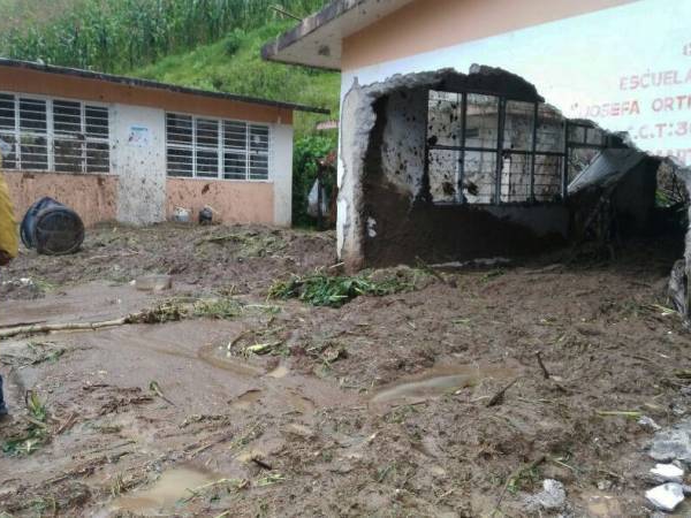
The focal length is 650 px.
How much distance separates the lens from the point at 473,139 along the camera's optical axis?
8.72m

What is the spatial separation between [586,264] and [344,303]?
328cm

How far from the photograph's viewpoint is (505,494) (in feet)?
9.07

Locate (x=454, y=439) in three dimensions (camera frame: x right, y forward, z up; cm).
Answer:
(52, 318, -87)

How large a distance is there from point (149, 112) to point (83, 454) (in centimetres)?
1166

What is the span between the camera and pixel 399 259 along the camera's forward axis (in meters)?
7.99

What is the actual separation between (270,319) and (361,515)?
10.5 feet

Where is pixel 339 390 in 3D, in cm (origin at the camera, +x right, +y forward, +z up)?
(-4, 401, -81)

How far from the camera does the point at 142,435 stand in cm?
326

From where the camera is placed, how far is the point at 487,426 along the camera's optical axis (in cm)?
327

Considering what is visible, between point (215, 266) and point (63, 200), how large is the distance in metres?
5.53

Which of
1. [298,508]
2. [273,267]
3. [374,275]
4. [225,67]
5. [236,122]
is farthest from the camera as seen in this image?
[225,67]

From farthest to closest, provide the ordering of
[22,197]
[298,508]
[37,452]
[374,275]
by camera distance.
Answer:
[22,197] > [374,275] > [37,452] > [298,508]

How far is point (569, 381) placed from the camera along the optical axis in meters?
4.06

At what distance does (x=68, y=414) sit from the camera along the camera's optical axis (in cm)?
343

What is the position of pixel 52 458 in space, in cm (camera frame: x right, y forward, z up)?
(-139, 300, -95)

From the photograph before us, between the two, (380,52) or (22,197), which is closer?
(380,52)

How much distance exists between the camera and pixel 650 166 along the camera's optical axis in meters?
10.8

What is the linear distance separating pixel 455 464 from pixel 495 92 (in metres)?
6.63

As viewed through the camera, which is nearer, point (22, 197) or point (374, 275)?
point (374, 275)

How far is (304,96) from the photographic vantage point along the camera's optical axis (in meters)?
20.8

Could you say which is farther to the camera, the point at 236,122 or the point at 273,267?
the point at 236,122

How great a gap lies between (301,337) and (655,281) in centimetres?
352
